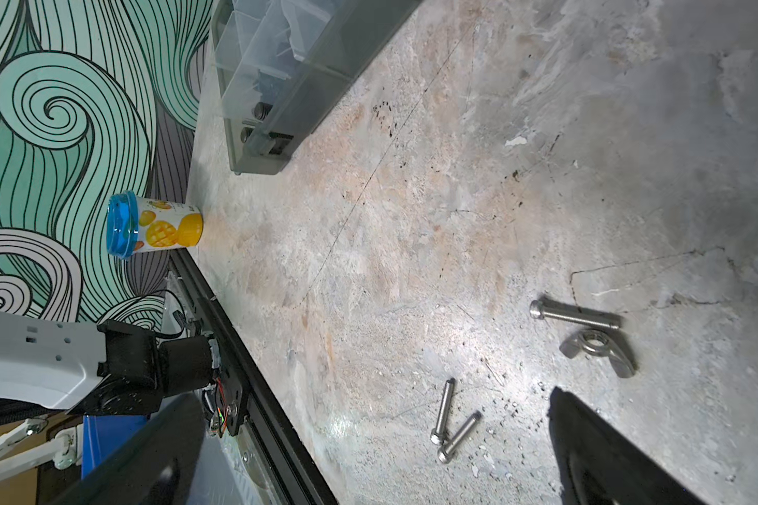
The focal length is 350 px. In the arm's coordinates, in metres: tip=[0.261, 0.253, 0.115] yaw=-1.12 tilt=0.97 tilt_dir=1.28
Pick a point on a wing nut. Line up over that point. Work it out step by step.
Wing nut: at (597, 345)
Spot straight below the gripper: (536, 347)
Gap right in the image ≈ 0.027 m
Gap up in the image ≈ 0.006 m
Image right, in the arm's axes = (cos(yaw), sin(yaw)) = (cos(-1.12), sin(-1.12)) = (0.436, -0.900)
Image up, in the arm's axes = (-sin(yaw), cos(yaw)) = (0.900, 0.436)
Move = gap right × image right + gap up × image up = 0.027 × (0.436, -0.900) + 0.006 × (0.900, 0.436) = (0.017, -0.022) m
Goal = tip + move = (0.261, 0.253) + (0.017, -0.022) = (0.278, 0.231) m
Distance to move = √(0.017² + (-0.022)²) = 0.028 m
Lined up before the move (within 0.02 m)? 0.028 ≥ 0.02, so no
